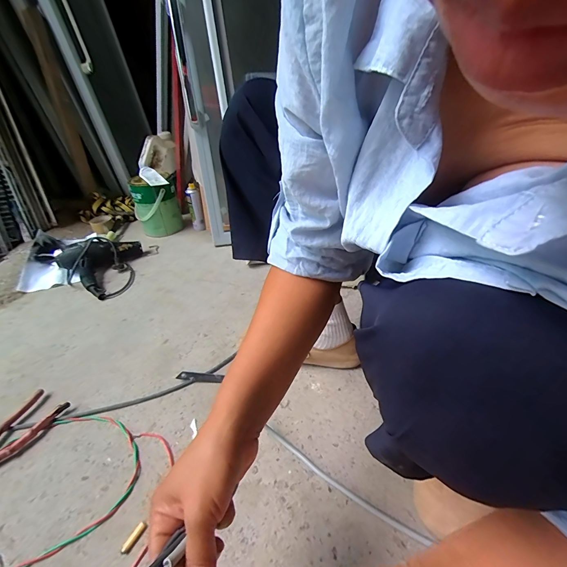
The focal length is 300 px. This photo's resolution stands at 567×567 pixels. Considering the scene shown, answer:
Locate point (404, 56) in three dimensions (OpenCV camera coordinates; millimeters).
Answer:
(53, -99, 130)

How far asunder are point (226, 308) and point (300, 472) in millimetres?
415

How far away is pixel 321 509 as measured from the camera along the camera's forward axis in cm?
38.8

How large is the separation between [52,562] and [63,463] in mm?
125

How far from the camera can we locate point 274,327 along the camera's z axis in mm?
303

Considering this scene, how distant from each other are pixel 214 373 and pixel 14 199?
995mm

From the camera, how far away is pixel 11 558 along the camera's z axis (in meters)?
0.367

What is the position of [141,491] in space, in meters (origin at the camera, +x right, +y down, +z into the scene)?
(-0.201, 0.294, 0.421)

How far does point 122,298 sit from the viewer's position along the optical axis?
0.800m

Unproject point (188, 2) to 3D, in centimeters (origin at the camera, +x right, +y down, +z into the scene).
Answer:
(-25.2, -74.6, 79.0)

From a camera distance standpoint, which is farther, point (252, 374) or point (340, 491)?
point (340, 491)

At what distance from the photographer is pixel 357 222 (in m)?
0.214

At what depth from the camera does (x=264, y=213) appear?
432 millimetres

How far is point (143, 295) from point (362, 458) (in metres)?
0.652

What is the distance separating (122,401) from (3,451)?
0.553ft

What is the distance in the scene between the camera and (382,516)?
14.94 inches

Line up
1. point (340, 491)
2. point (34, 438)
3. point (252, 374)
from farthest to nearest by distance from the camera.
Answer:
point (34, 438)
point (340, 491)
point (252, 374)

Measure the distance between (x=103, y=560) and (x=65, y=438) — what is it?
0.203 metres

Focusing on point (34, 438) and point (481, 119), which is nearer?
point (481, 119)

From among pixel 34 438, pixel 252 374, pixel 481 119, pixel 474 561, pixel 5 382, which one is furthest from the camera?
pixel 5 382

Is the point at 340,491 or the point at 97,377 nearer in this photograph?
the point at 340,491

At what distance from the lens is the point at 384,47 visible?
13.4 cm

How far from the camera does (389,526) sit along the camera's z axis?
371 mm
